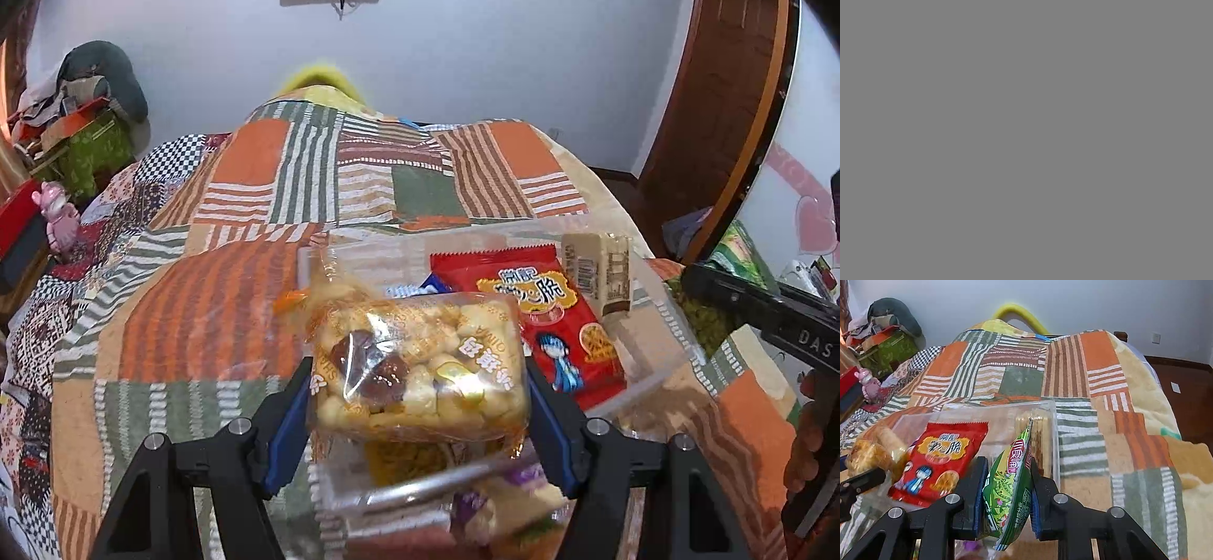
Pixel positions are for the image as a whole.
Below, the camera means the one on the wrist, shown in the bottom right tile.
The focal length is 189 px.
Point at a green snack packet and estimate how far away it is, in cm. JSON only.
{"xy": [1009, 484], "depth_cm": 8.6}
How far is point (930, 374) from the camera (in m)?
0.62
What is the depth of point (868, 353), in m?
1.25
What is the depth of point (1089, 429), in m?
0.29
